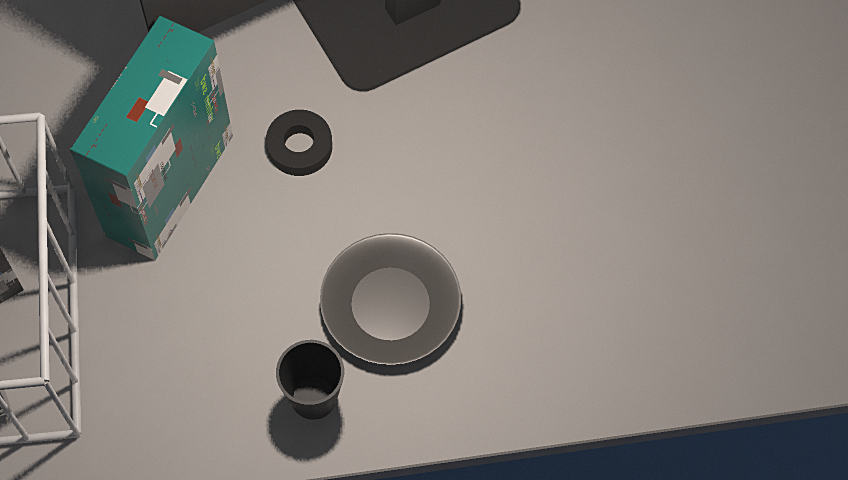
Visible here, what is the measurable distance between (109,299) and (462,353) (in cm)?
36.4

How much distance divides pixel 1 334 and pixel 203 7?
38.7cm

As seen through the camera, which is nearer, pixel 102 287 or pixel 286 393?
pixel 286 393

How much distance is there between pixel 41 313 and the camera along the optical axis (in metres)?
1.43

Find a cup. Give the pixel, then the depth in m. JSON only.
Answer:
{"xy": [310, 377], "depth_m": 1.586}

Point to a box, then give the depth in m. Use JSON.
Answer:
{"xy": [155, 137], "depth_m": 1.484}

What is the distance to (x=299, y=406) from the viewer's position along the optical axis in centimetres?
151.6

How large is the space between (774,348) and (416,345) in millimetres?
363

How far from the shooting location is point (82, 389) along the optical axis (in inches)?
62.26

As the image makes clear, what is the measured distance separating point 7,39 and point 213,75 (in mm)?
315

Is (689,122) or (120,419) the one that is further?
(689,122)

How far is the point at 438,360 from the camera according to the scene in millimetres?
1601

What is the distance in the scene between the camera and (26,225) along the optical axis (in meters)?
1.65

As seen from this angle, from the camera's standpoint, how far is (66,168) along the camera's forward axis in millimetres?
1680

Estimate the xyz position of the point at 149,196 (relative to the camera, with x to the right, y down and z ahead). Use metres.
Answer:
(-0.266, -0.042, 1.539)

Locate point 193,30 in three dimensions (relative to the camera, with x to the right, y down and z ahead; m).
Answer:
(-0.231, -0.210, 1.597)

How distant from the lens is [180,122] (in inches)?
60.21

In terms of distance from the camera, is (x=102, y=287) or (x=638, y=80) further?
(x=638, y=80)

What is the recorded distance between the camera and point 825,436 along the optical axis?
2.43 m
